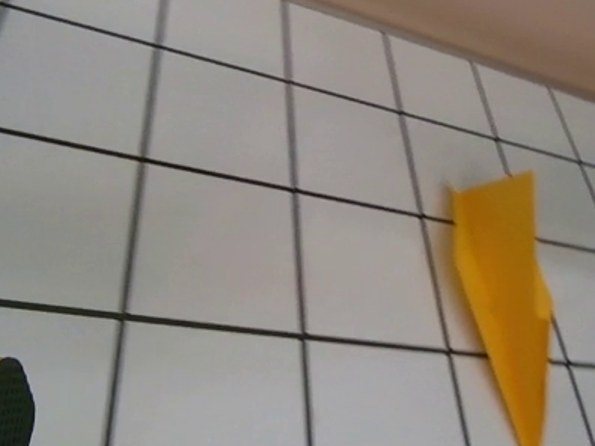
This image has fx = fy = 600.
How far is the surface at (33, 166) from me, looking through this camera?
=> 32.8 cm
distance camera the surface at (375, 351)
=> 35.7 cm
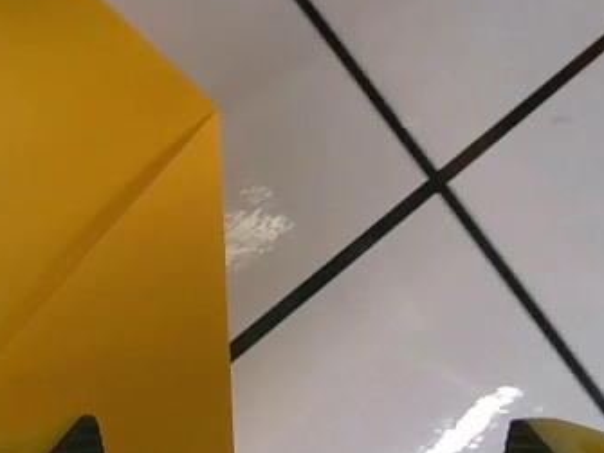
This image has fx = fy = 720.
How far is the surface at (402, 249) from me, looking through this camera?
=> 17.8 cm
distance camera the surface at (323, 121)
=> 17.6 cm
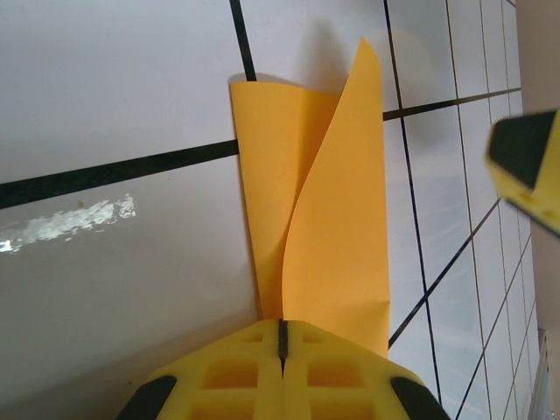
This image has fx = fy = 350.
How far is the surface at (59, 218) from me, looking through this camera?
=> 6.2 cm
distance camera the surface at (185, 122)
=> 8.2 cm
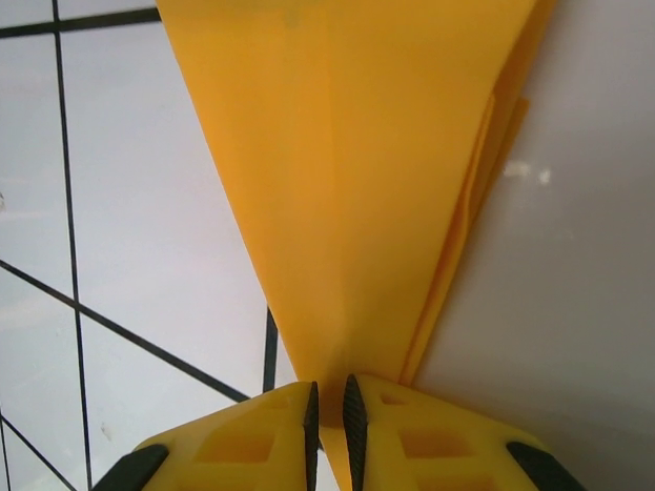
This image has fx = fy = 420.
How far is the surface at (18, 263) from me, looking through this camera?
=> 18.8 cm
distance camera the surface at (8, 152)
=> 17.4 cm
